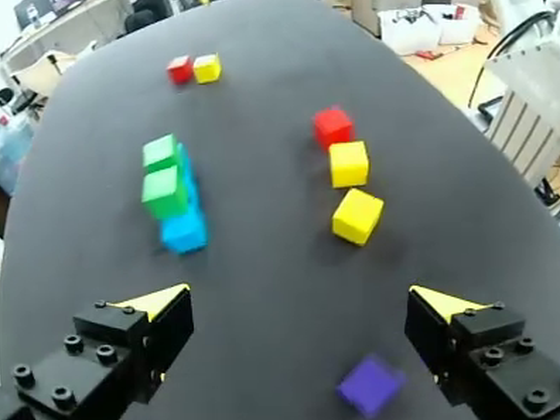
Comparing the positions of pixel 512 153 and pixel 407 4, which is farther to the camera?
pixel 407 4

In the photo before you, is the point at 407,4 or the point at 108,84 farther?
the point at 407,4

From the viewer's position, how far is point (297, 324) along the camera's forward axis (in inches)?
8.78

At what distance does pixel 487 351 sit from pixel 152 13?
98.69 inches

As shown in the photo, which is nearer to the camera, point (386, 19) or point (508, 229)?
point (508, 229)

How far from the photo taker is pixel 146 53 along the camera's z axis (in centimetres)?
52.9

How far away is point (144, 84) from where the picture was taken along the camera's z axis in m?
0.450

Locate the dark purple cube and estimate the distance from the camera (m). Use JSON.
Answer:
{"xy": [369, 385], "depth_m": 0.165}

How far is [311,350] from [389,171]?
0.611 ft

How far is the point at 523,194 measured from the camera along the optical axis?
24.3 centimetres

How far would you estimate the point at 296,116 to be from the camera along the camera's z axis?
34.6 cm

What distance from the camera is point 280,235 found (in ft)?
0.875

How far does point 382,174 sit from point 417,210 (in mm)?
52

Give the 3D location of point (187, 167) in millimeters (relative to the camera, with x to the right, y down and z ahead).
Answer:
(-99, -44, 303)

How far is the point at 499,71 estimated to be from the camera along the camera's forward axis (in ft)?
1.417

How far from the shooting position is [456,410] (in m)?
0.161

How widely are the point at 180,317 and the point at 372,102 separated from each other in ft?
1.105

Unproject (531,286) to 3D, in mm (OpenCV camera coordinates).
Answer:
(227, 78, 195)
